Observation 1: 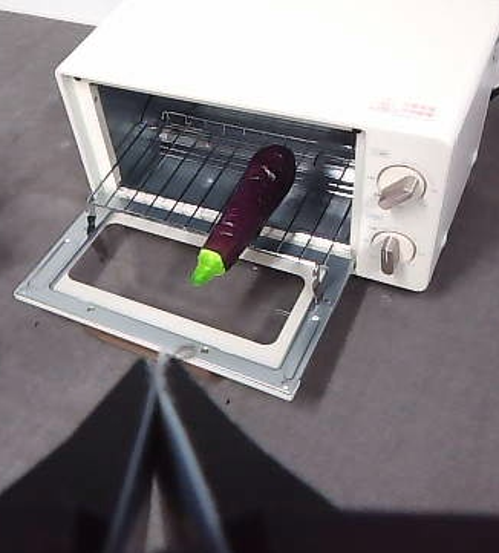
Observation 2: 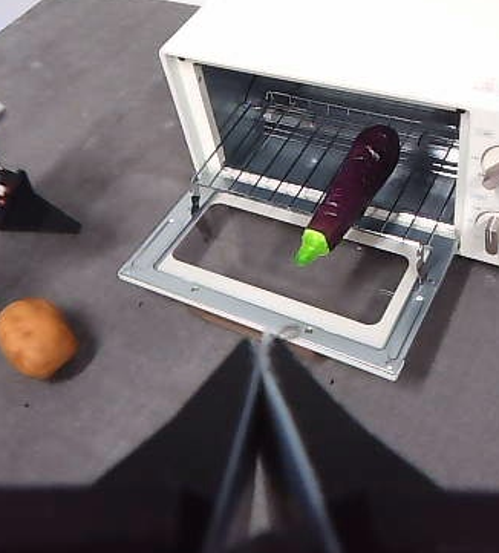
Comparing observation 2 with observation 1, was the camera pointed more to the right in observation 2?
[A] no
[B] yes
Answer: A
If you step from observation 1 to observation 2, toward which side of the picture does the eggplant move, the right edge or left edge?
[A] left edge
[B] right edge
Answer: B
